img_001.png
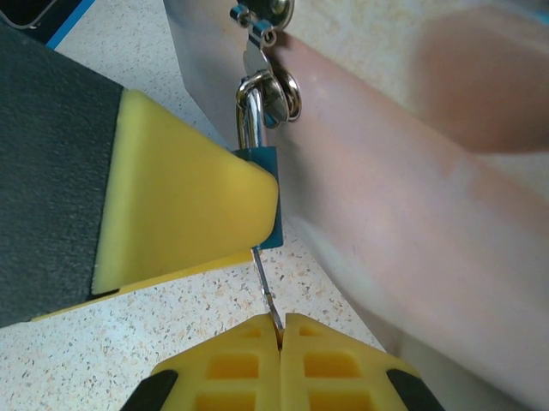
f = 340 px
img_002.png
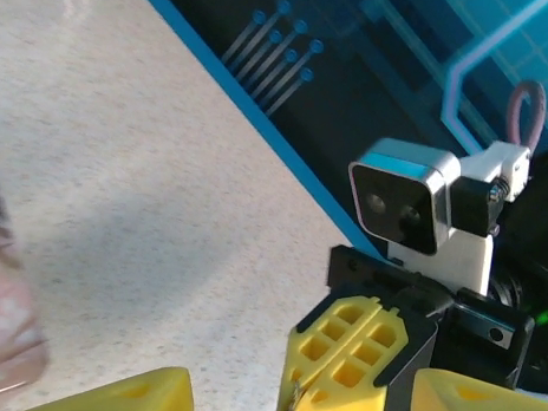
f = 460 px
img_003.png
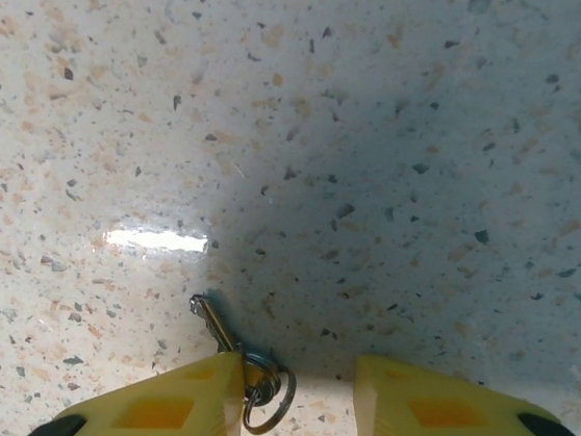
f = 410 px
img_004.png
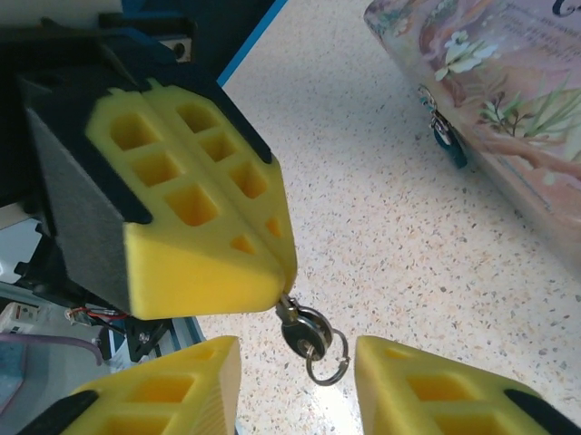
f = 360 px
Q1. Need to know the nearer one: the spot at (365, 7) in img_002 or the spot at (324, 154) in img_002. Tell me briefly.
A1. Looks like the spot at (365, 7) in img_002.

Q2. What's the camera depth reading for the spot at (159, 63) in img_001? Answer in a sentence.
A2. I'd estimate 0.366 m.

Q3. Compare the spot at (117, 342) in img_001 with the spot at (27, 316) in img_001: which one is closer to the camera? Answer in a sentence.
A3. The spot at (27, 316) in img_001 is closer to the camera.

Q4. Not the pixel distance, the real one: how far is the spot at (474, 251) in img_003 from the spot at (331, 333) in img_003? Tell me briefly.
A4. Looks like 0.034 m.

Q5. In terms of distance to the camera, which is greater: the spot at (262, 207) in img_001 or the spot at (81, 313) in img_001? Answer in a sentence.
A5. It's the spot at (81, 313) in img_001.

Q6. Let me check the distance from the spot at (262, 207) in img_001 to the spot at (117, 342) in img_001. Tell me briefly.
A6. Roughly 0.211 m in a straight line.

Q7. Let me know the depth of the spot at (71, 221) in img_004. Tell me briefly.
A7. Roughly 0.086 m.

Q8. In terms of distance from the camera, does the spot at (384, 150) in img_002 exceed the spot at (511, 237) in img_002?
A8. No

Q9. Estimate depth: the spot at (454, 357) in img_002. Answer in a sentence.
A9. It's about 0.204 m away.

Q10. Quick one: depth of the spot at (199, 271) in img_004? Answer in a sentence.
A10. The camera is 0.081 m from the spot at (199, 271) in img_004.

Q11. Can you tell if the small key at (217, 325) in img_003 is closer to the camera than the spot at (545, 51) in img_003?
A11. No

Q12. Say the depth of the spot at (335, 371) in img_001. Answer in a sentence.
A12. Its depth is about 0.073 m.

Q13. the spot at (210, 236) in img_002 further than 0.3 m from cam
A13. Yes

